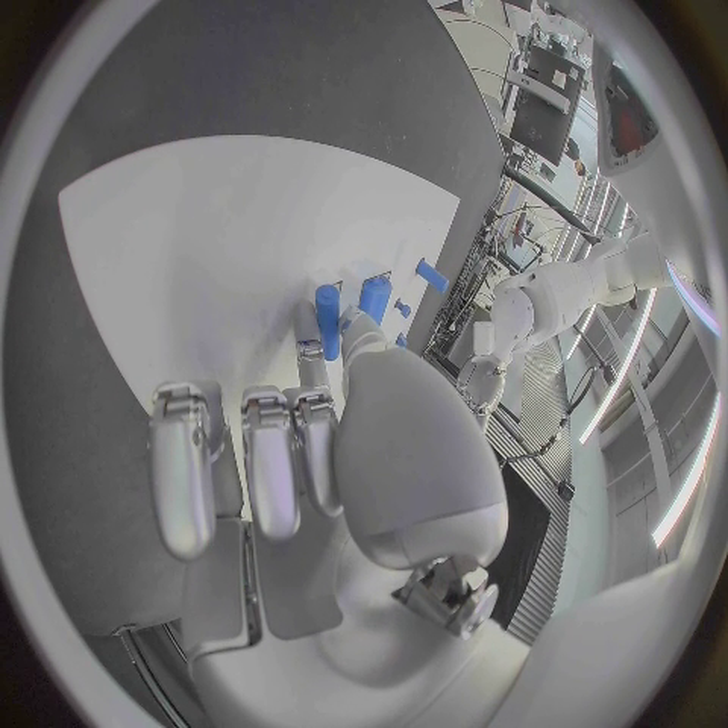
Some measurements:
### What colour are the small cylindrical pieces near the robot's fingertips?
They are blue.

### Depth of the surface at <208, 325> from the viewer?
0.086 metres.

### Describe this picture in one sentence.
A silvery robot hand reaches over a white board on a dark grey surface with several small pieces on it, while a white robot arm and lab equipment are visible to the right.

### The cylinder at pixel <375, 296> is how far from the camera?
About 0.150 metres.

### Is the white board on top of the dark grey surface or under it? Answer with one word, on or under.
On

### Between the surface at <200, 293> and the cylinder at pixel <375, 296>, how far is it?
About 0.114 metres apart.

